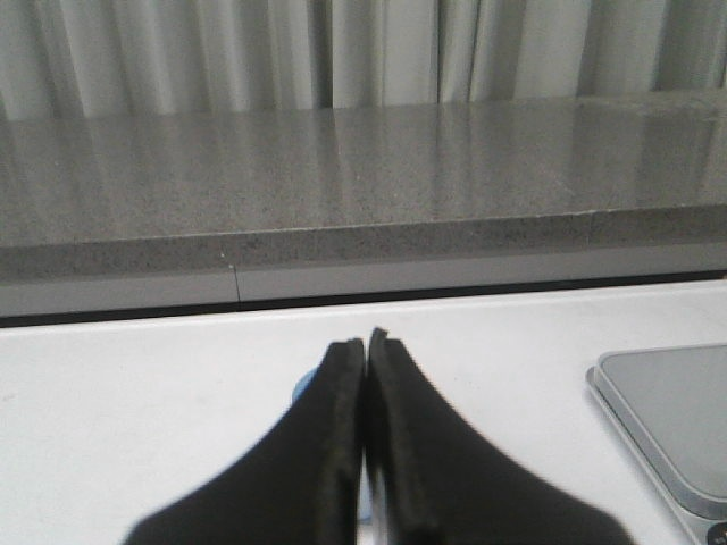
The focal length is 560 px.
How far away does the surface at column 18, row 442 sit from the point where this was shot?
A: 28.5 centimetres
B: 43.9 centimetres
B

does the camera sit more than 100 centimetres from the surface at column 155, row 461
A: No
B: Yes
A

Next: the surface at column 370, row 361 or the surface at column 172, row 512, which is closer to the camera?
A: the surface at column 370, row 361
B: the surface at column 172, row 512
B

Give me the depth of the surface at column 499, row 195.
A: 62.0 centimetres
B: 126.0 centimetres
A

Give me the depth of the surface at column 347, row 223.
A: 83.3 centimetres
B: 56.6 centimetres
C: 180.3 centimetres
D: 122.6 centimetres
B

Let me know the depth of the surface at column 107, row 337.
A: 56.4 centimetres
B: 103.6 centimetres
A

Using depth, how far is the surface at column 107, row 337 from the surface at column 499, row 195?
A: 164.8 centimetres
B: 43.8 centimetres
C: 22.6 centimetres
D: 85.0 centimetres
B

